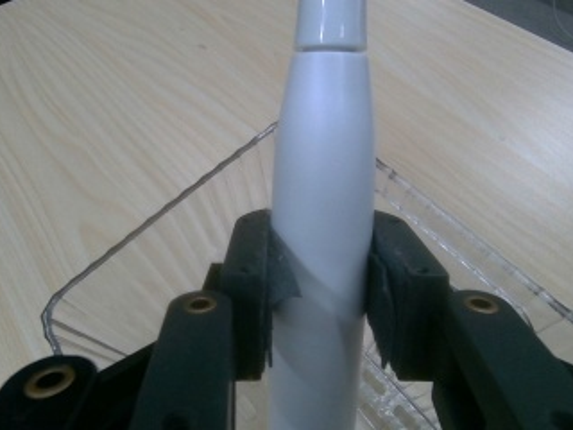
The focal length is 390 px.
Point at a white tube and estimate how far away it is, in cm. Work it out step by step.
Location: (321, 219)
Edges: (275, 232), (370, 233)
Span in pixels = sqrt((370 - 275)^2 + (233 - 232)^2) = 95 px
Real span: about 2.1 cm
Distance from the camera = focal length * real span / span in pixels = 390 * 2.1 / 95 = 8.6 cm
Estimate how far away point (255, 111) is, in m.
0.28
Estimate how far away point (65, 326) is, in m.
0.20
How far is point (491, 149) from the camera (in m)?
0.25
